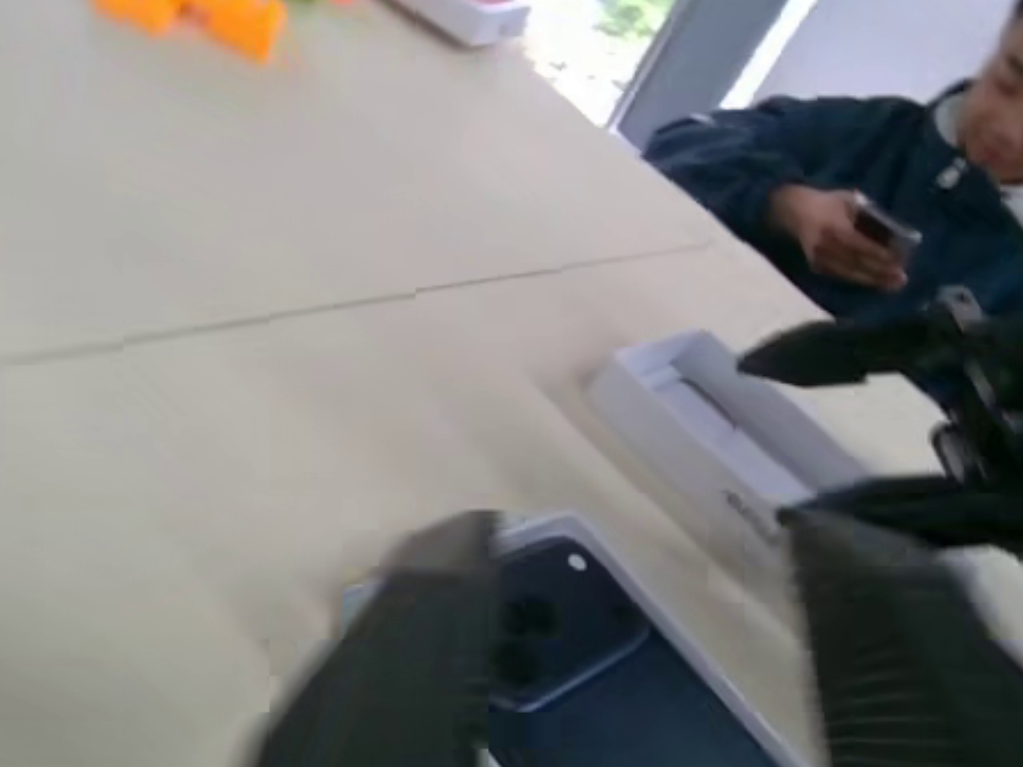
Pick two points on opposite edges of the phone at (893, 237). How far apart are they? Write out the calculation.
Physical span ≈ 6.4 cm
Edges: (857, 213), (914, 251)
Span in pixels = √((914 − 857)² + (251 − 213)²) = 69 px
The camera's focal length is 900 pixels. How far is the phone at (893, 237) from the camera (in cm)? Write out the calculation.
Distance = focal length × physical span / span in pixels = 900 × 6.4 / 69 = 83.5 cm
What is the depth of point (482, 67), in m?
0.673
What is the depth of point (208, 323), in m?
0.307
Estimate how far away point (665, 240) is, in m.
0.599
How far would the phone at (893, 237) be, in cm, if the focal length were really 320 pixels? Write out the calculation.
Distance = focal length × physical span / span in pixels = 320 × 6.4 / 69 = 29.7 cm
